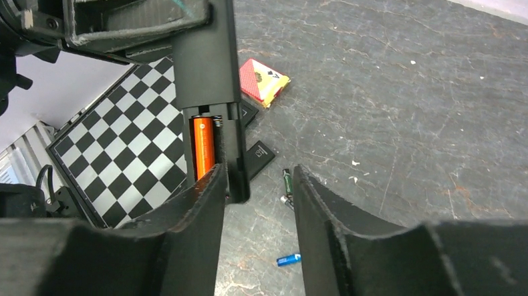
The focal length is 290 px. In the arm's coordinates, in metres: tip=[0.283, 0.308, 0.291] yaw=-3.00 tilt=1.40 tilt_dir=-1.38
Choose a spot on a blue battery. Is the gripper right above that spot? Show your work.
Blue battery: at (289, 259)
Where the gripper would land: (312, 247)
Error right in the image ~ -0.031 m
Error up in the image ~ -0.016 m
Image right, in the arm's axes = (cos(yaw), sin(yaw)) = (cos(-3.00), sin(-3.00)) = (-0.990, -0.141)
Image up, in the arm's axes = (-sin(yaw), cos(yaw)) = (0.141, -0.990)
Move = error right * image right + error up * image up = -0.031 * (-0.990, -0.141) + (-0.016) * (0.141, -0.990) = (0.028, 0.020) m
Target = tip + move = (0.283, 0.308) + (0.028, 0.020) = (0.311, 0.328) m
Length of the move = sqrt(0.028**2 + 0.020**2) = 0.034 m
Lined up (within 0.02 m)? 0.034 >= 0.02, so no
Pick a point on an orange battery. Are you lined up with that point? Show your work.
Orange battery: at (203, 122)
Where the gripper would land: (312, 247)
Error right in the image ~ -0.030 m
Error up in the image ~ 0.026 m
Image right, in the arm's axes = (cos(yaw), sin(yaw)) = (cos(-3.00), sin(-3.00)) = (-0.990, -0.141)
Image up, in the arm's axes = (-sin(yaw), cos(yaw)) = (0.141, -0.990)
Move = error right * image right + error up * image up = -0.030 * (-0.990, -0.141) + 0.026 * (0.141, -0.990) = (0.033, -0.022) m
Target = tip + move = (0.283, 0.308) + (0.033, -0.022) = (0.316, 0.286) m
Length of the move = sqrt(0.033**2 + (-0.022)**2) = 0.040 m
Lined up (within 0.02 m)? 0.040 >= 0.02, so no
